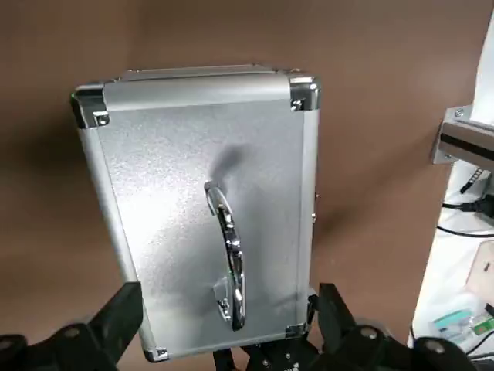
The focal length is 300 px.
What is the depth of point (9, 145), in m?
0.318
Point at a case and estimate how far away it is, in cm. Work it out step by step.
Pixel: (201, 152)
Edge pixels: (106, 222), (314, 185)
Apparent span = √((314 − 106)² + (222 − 185)²) = 211 px
Physical span ≈ 15.0 cm
Distance from the camera = focal length × physical span ÷ apparent span = 300 × 15.0 ÷ 211 = 21.3 cm
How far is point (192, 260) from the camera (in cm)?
22.9
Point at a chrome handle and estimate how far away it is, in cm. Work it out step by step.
Pixel: (234, 309)
Edge pixels: (220, 188), (234, 330)
Apparent span = √((234 − 220)² + (330 − 188)²) = 143 px
Physical span ≈ 9.9 cm
Distance from the camera = focal length × physical span ÷ apparent span = 300 × 9.9 ÷ 143 = 20.8 cm
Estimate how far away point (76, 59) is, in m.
0.294
